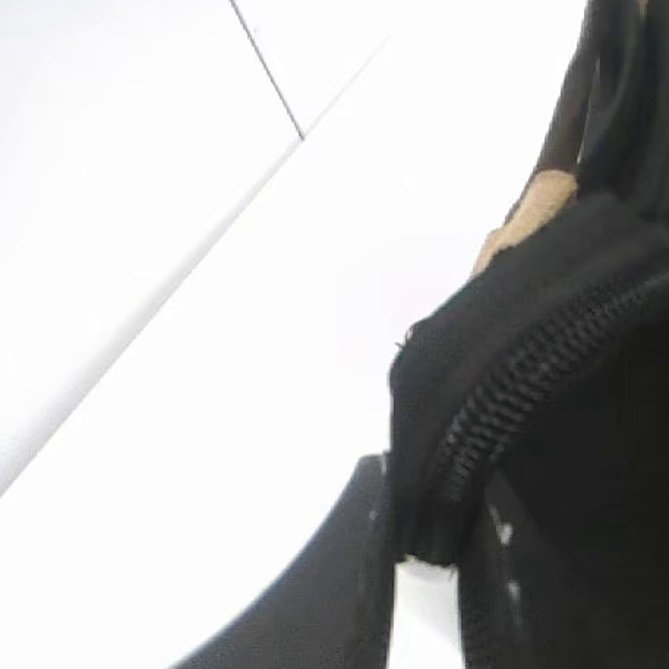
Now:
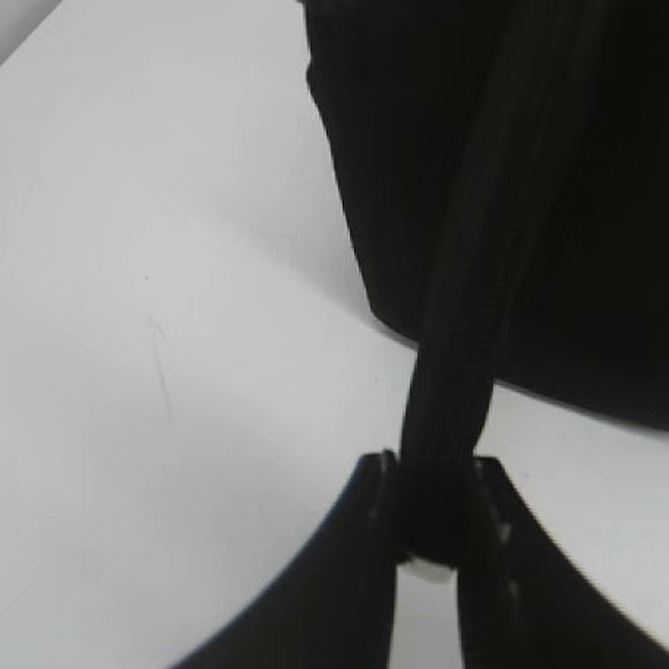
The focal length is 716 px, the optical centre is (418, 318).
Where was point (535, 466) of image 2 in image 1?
out of view
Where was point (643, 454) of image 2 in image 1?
out of view
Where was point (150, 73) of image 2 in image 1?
[115, 391]
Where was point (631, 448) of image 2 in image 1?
out of view
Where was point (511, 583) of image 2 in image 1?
on the gripper
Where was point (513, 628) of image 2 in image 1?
on the gripper
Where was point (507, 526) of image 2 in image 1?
on the gripper
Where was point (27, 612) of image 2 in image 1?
out of view
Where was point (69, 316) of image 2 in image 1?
out of view
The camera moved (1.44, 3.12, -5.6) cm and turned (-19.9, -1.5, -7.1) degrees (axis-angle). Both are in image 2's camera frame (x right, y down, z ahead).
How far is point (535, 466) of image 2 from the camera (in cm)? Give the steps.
Same point in image 1: out of view, so can't triangulate
Depth by eye ≈ 28.7 cm
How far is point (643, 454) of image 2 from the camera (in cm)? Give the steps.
Same point in image 1: out of view, so can't triangulate
Depth by eye ≈ 28.1 cm
